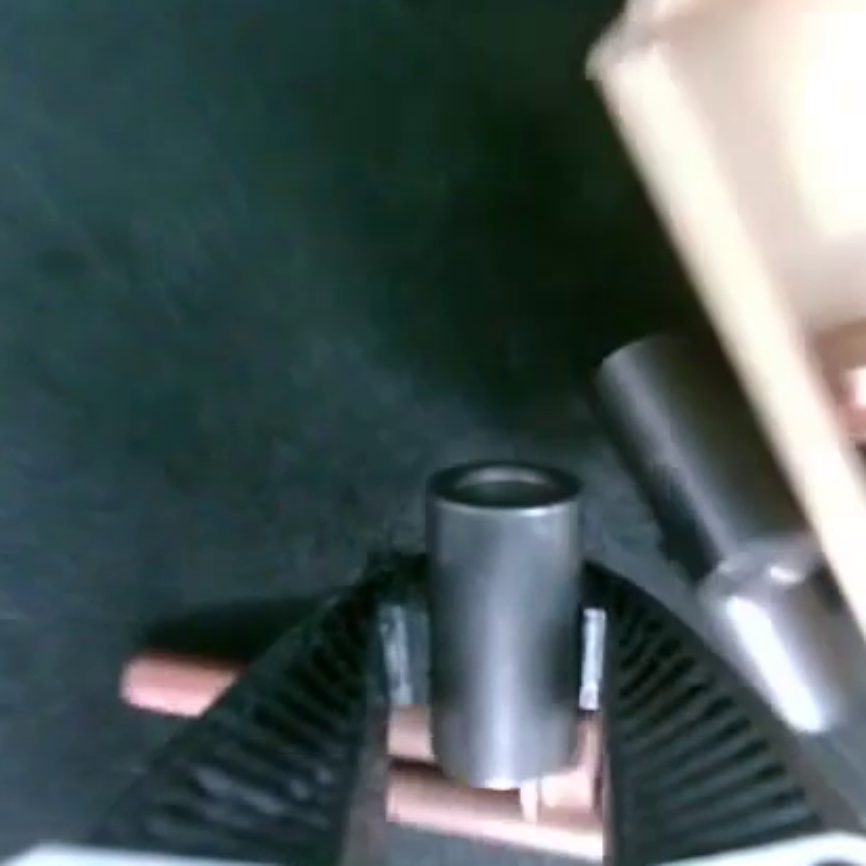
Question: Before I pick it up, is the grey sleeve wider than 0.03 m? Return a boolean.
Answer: False

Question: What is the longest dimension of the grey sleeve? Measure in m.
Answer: My estimate is 0.042 m.

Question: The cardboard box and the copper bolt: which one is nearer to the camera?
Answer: The cardboard box is nearer.

